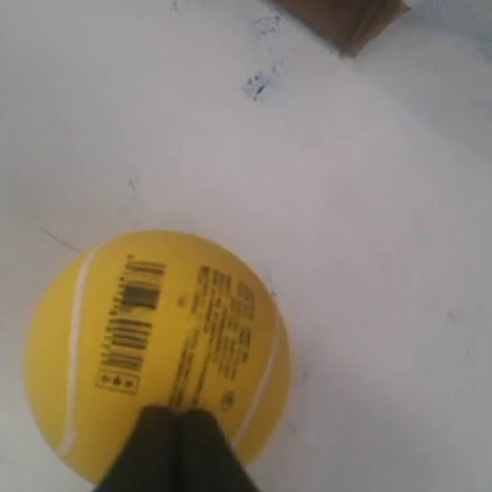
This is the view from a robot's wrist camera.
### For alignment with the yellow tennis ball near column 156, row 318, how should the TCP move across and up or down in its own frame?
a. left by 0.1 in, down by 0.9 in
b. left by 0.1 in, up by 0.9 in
b. left by 0.1 in, up by 0.9 in

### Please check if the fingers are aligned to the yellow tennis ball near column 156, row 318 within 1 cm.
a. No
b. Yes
a. No

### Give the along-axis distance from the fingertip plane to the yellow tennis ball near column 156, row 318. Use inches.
0.6 in.

